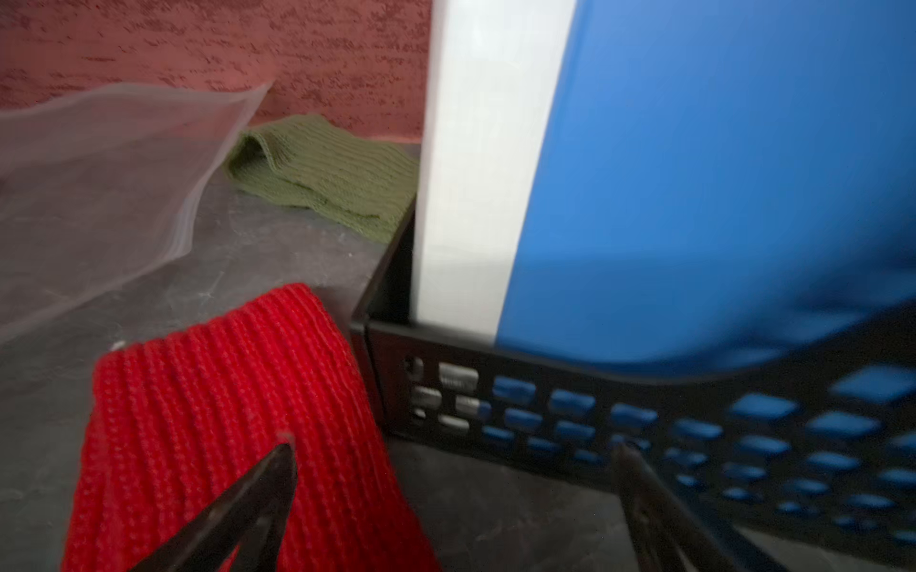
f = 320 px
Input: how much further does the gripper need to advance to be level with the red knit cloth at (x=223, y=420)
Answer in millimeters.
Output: 45 millimeters
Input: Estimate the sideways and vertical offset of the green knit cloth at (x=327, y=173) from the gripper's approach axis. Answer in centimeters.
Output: left 12.1 centimeters, up 3.9 centimeters
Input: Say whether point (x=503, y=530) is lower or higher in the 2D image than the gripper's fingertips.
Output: lower
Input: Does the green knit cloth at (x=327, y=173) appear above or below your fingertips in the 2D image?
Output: above
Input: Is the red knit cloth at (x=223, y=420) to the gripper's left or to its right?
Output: left
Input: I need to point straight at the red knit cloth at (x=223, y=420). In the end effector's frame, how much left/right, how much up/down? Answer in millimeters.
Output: left 109 millimeters, down 34 millimeters
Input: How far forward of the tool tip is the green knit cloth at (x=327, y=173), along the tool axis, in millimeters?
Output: 251 millimeters
